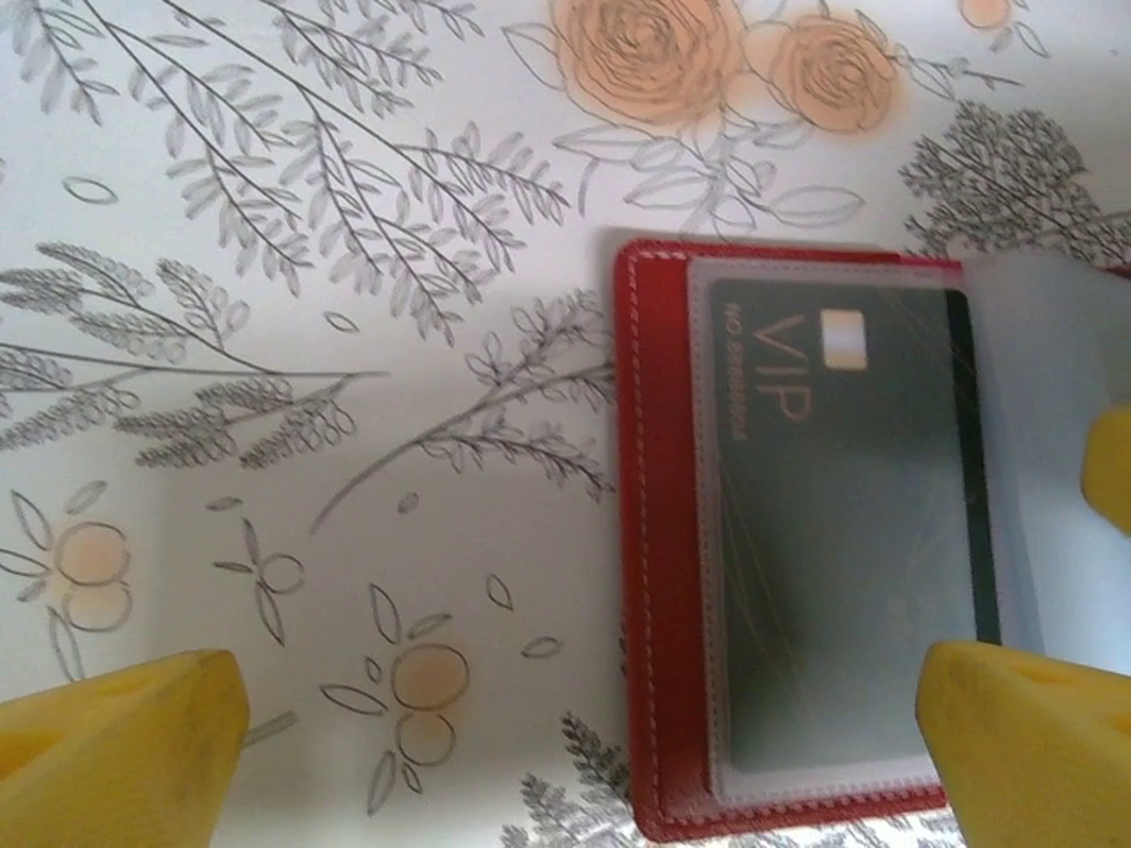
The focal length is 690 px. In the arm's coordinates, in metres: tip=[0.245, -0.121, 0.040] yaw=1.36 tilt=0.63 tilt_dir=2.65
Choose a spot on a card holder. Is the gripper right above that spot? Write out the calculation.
Card holder: pixel (665, 529)
Where the gripper would land: (552, 644)
Error right in the image: about 0.018 m
Error up in the image: about 0.020 m
Image right, in the arm's axes = (cos(yaw), sin(yaw)) = (cos(1.36), sin(1.36)) = (0.209, 0.978)
Image up, in the arm's axes = (-sin(yaw), cos(yaw)) = (-0.978, 0.209)
Move = error right * image right + error up * image up = 0.018 * (0.209, 0.978) + 0.020 * (-0.978, 0.209) = (-0.016, 0.022) m
Goal = tip + move = (0.245, -0.121) + (-0.016, 0.022) = (0.229, -0.099) m
Distance to move = sqrt((-0.016)^2 + 0.022^2) = 0.027 m
Lined up (within 0.02 m)? 0.027 >= 0.02, so no
